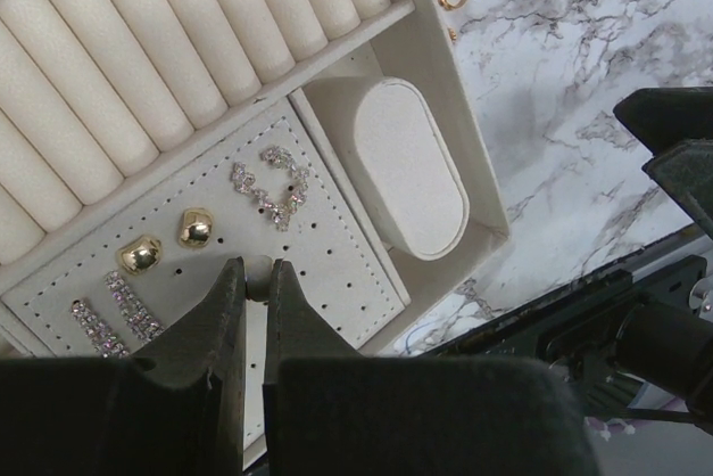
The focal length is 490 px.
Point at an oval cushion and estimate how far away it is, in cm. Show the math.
Position in the image: (400, 163)
Edge pixels: (351, 182), (442, 137)
Span in the image = sqrt((442 - 351)^2 + (182 - 137)^2) = 102 px
Physical span: about 3.6 cm
Depth = focal length * physical span / span in the image = 490 * 3.6 / 102 = 17.3 cm
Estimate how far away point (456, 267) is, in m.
0.194
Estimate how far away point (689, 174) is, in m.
0.147
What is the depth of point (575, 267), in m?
0.366
